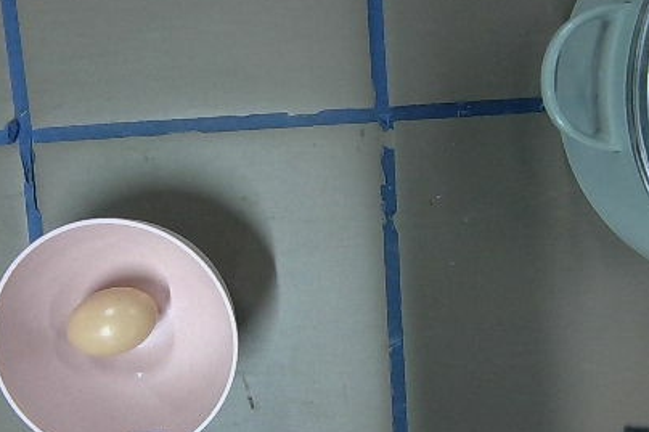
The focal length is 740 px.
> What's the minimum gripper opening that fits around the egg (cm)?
Edge to edge, the egg spans 5.7 centimetres.
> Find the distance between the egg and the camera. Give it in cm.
Judging by eye, the egg is 47.0 centimetres from the camera.
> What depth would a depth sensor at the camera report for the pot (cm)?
The distance from the camera to the pot is 39.8 centimetres.
